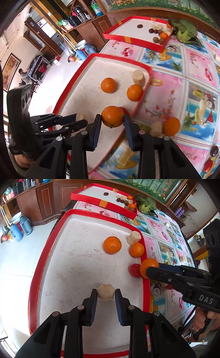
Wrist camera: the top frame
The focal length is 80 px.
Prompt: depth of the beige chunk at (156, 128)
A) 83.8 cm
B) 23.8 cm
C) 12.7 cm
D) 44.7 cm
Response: C) 12.7 cm

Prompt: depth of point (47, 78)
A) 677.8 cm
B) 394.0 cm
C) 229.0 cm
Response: C) 229.0 cm

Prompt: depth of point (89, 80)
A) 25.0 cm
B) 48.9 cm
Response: A) 25.0 cm

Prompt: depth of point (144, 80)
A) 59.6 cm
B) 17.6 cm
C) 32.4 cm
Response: B) 17.6 cm

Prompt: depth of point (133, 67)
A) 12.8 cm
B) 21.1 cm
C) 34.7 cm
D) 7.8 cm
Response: B) 21.1 cm

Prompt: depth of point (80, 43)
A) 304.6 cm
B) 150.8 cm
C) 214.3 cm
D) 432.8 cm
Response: B) 150.8 cm

